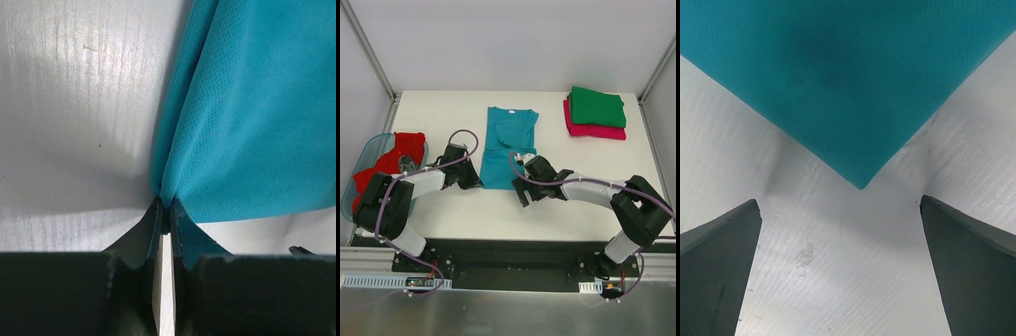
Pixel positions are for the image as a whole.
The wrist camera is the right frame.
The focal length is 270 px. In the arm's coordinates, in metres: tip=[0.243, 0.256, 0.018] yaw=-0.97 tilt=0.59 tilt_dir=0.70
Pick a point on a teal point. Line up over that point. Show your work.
Teal point: pixel (860, 183)
Spot straight below the gripper: (844, 198)
Gap right in the picture ≈ 0.010 m
Gap up in the picture ≈ 0.013 m
Picture right, in the arm's axes = (cos(yaw), sin(yaw)) = (cos(-0.97), sin(-0.97)) = (0.565, -0.825)
Picture up, in the arm's axes = (-sin(yaw), cos(yaw)) = (0.825, 0.565)
Move = gap right * picture right + gap up * picture up = 0.010 * (0.565, -0.825) + 0.013 * (0.825, 0.565) = (0.016, -0.001) m
New position = tip + move = (0.243, 0.256) + (0.016, -0.001) = (0.259, 0.255) m
Distance to move = sqrt(0.016^2 + (-0.001)^2) = 0.016 m
Lined up to begin with (within 0.02 m)? 0.016 < 0.02, so yes
